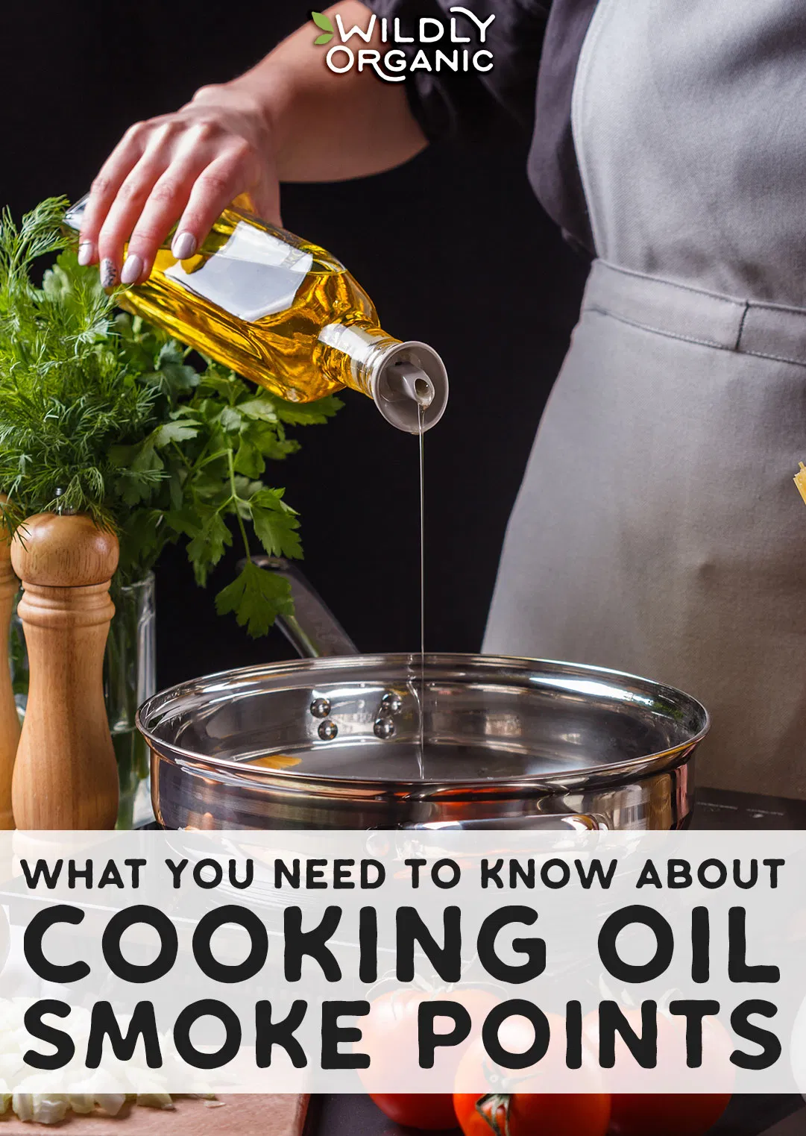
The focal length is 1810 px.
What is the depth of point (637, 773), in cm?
70.5
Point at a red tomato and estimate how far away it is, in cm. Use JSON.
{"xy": [418, 1109], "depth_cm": 67.6}
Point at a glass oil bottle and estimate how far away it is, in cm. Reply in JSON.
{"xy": [287, 321], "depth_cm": 86.5}
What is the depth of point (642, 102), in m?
1.02
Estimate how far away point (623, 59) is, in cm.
102.8
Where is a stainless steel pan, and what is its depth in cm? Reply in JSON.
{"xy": [419, 743], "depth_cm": 86.7}
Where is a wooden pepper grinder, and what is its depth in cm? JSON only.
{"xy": [66, 675], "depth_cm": 82.0}
